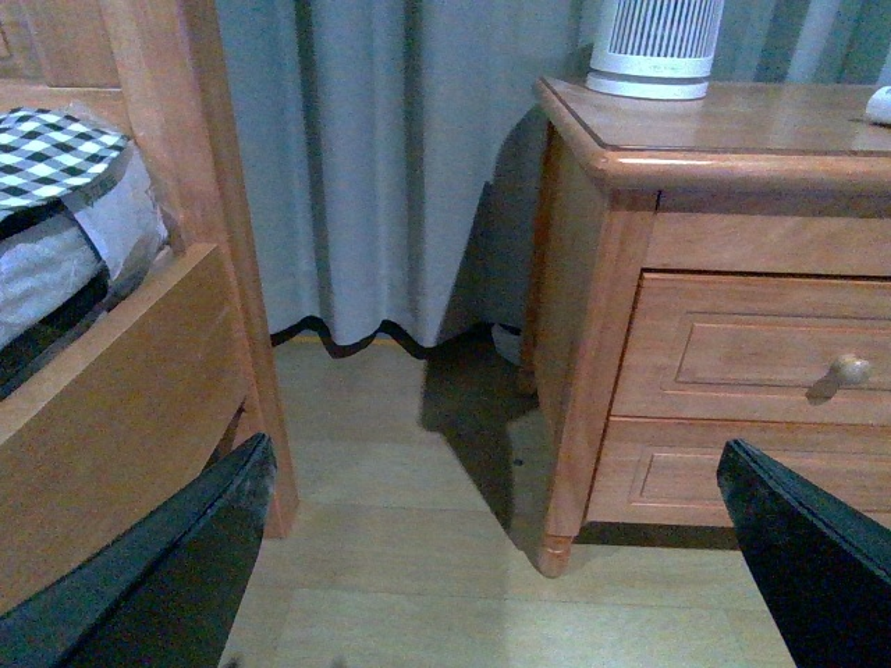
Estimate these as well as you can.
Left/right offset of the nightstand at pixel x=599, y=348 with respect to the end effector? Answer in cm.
12.0 cm to the right
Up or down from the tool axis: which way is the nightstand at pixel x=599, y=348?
down
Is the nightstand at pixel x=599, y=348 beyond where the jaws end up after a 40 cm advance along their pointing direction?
no
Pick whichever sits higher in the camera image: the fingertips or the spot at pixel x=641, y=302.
the spot at pixel x=641, y=302
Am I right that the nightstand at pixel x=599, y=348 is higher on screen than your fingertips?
yes
